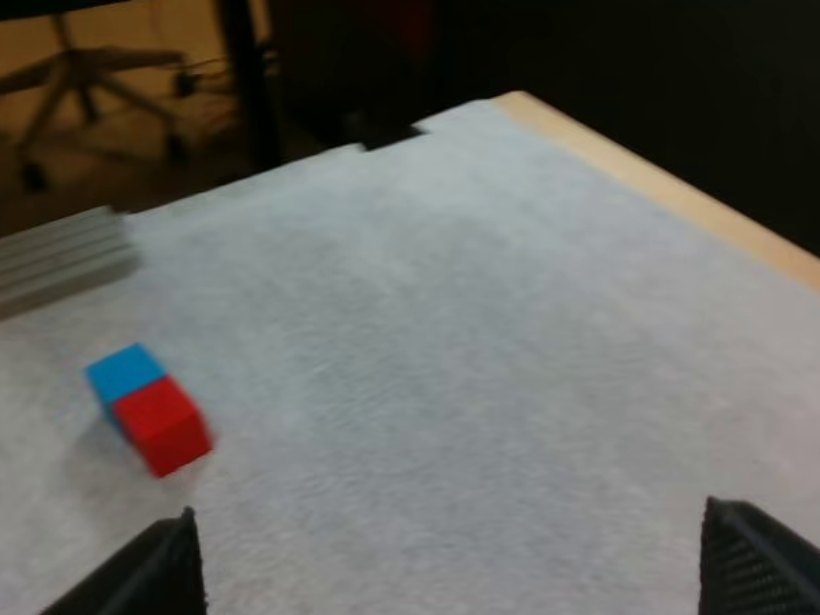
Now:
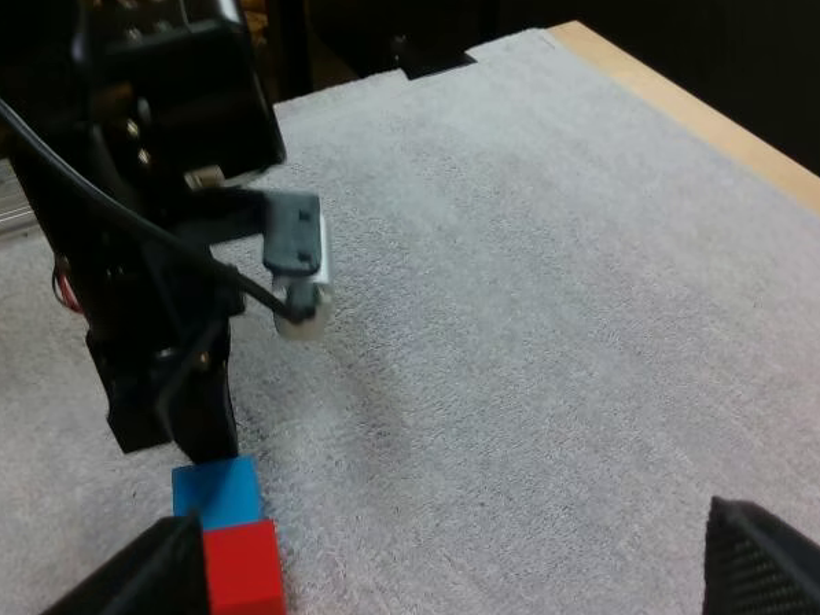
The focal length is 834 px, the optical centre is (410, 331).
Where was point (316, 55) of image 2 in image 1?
[282, 133]
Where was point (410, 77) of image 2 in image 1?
[365, 149]
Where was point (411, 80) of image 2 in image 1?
[366, 152]
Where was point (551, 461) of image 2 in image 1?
[513, 503]
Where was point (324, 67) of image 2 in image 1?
[290, 144]
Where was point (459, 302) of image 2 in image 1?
[420, 357]
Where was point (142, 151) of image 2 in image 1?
moved
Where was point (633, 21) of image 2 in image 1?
[579, 88]
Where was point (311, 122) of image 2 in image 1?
[274, 195]
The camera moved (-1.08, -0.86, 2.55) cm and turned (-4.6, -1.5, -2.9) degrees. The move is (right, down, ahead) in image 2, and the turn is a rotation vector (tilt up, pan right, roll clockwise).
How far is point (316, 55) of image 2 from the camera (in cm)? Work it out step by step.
Match in image 1: (282, 133)
Lens distortion: small
Corrected for the turn = (282, 133) rotated by (4.6, 1.5, 2.9) degrees = (314, 56)
Shift in x = 314 - 316 = -2 px, too small to triangulate
Estimated depth ≈ 220.6 cm
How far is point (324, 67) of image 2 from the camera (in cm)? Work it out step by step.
Match in image 1: (290, 144)
Lens distortion: small
Corrected for the turn = (290, 144) rotated by (4.6, 1.5, 2.9) degrees = (321, 68)
Shift in x = 321 - 324 = -3 px, too small to triangulate
Estimated depth ≈ 215.9 cm
